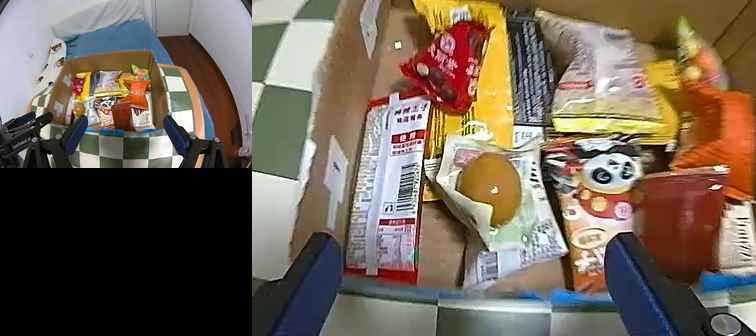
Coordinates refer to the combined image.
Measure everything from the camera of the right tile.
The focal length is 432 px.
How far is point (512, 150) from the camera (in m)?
0.27
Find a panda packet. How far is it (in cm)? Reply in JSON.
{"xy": [599, 200], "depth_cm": 28.7}
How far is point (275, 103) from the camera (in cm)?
31.1
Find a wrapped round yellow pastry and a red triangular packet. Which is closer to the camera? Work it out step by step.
Wrapped round yellow pastry: pixel (488, 187), depth ≈ 24.5 cm
Red triangular packet: pixel (452, 67), depth ≈ 27.1 cm
Compare the depths: 24.5 < 27.1
Answer: wrapped round yellow pastry
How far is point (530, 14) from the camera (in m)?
0.35
